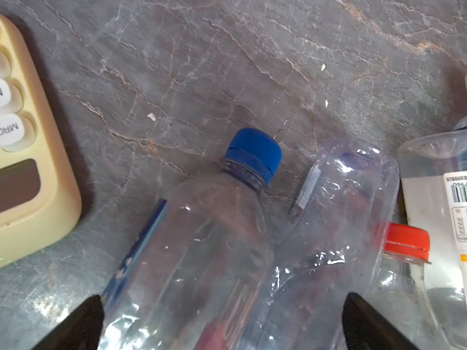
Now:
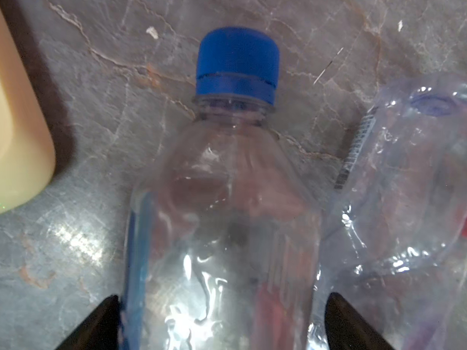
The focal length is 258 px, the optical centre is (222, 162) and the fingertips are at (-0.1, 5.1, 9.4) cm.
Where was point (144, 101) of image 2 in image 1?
[145, 164]
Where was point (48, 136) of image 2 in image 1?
[77, 190]
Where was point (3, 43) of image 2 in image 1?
[52, 129]
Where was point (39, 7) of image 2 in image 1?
[74, 104]
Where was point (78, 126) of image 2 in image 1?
[96, 183]
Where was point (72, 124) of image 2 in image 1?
[92, 182]
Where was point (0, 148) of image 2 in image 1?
[48, 199]
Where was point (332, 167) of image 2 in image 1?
[289, 206]
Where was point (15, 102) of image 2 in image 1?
[59, 168]
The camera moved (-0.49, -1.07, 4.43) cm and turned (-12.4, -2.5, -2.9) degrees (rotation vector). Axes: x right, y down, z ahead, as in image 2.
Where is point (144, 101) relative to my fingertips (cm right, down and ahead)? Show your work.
Match in image 1: (145, 164)
Lens distortion: small
With the camera's turn undone = (145, 164) rotated by (12.4, 2.5, 2.9) degrees = (157, 104)
Parallax in x = 157 − 144 = 13 px
Pixels from centre = 157 − 222 = -65 px
Depth = (focal length × move right − pixels from centre × move ahead) / parallax = (258 × (-0.49) − (-65) × 4.43) / 13 = (-126.42 − (-287.95)) / 13 = 161.53 / 13 = 12.4 cm
Right of the camera ≈ -3.8 cm
Down from the camera ≈ -2.8 cm
From the fingertips = (right, down, depth) − fingertips = (-3.8, -2.8, 12.4) − (-0.1, 5.1, 9.4) = (-3.7, -7.9, 3.0) cm
If I closed now, would that point be between the fingertips? no
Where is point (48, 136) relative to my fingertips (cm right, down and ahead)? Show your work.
Match in image 1: (77, 190)
Lens distortion: small
With the camera's turn undone = (77, 190) rotated by (12.4, 2.5, 2.9) degrees = (91, 127)
Parallax in x = 91 − 48 = 43 px
Pixels from centre = 91 − 222 = -131 px
Depth = (focal length × move right − pixels from centre × move ahead) / parallax = (258 × (-0.49) − (-131) × 4.43) / 43 = (-126.42 − (-580.33)) / 43 = 453.91 / 43 = 10.6 cm
Right of the camera = (x − centre x) × depth / focal length = (48 − 222) × 10.6 / 258 = -7.1 cm
Down from the camera = (y − centre y) × depth / focal length = (136 − 162) × 10.6 / 258 = -1.1 cm
From the fingertips = (right, down, depth) − fingertips = (-7.1, -1.1, 10.6) − (-0.1, 5.1, 9.4) = (-7.0, -6.2, 1.2) cm
If I closed now, would that point be between the fingertips? no
